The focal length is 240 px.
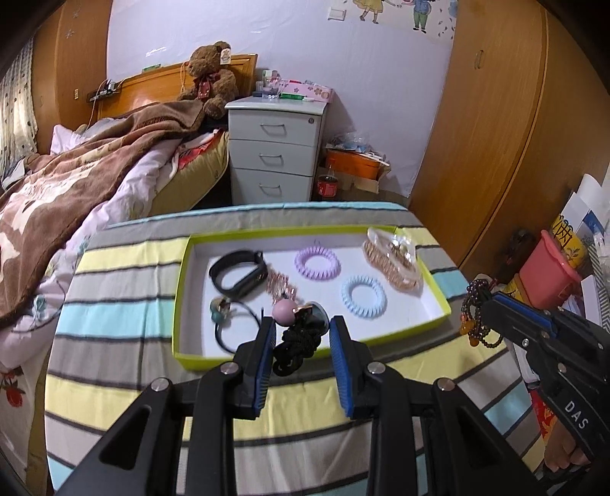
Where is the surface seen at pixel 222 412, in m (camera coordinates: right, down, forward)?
(-0.024, 0.045, 0.057)

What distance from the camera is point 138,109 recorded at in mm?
1070

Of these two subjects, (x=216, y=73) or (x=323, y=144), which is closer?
(x=216, y=73)

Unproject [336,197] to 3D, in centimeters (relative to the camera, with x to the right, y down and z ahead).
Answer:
(18.8, -35.0, 121.0)

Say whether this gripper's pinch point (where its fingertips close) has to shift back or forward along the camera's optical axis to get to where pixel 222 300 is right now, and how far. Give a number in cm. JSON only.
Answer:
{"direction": "forward", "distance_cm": 8.7}

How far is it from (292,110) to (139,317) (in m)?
0.87

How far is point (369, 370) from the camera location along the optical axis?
0.251 ft

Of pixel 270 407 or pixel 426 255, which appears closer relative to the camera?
pixel 270 407

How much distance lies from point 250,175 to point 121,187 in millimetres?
618

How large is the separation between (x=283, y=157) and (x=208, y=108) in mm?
419

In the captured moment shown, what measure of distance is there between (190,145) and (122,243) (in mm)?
714

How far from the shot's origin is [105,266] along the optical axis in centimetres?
24.3

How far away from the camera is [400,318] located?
244mm

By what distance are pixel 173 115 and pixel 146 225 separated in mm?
809

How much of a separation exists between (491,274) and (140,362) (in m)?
1.05

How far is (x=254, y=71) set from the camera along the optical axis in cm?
95.1

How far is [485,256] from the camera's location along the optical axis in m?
0.65

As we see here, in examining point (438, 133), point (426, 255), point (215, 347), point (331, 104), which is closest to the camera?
point (215, 347)

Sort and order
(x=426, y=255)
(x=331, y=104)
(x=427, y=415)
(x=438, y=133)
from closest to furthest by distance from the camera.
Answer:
(x=427, y=415) → (x=426, y=255) → (x=438, y=133) → (x=331, y=104)

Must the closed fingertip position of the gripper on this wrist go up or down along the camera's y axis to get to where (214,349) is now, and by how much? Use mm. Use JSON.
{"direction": "down", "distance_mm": 46}

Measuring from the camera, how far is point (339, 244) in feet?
1.03

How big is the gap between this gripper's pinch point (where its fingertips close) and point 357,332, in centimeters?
11.8

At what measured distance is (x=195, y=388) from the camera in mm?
70

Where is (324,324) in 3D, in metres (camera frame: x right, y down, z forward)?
(0.012, 0.033, 0.123)

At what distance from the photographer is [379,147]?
1.23 m

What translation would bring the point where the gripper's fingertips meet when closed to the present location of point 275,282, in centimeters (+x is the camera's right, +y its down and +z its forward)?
(-2.8, -1.3, 12.7)

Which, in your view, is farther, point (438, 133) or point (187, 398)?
point (438, 133)
